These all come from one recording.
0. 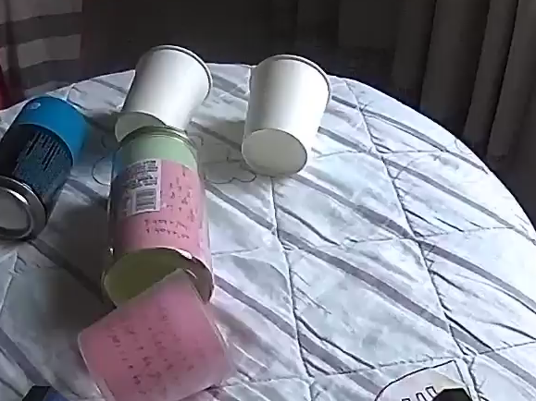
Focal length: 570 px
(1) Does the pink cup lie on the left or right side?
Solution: left
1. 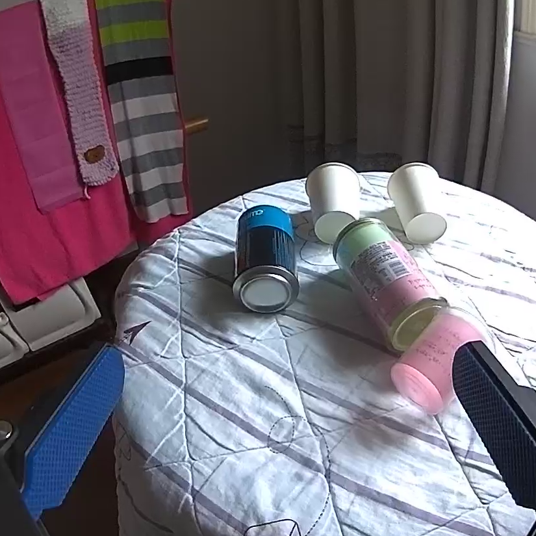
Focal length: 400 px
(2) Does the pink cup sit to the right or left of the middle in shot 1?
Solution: right
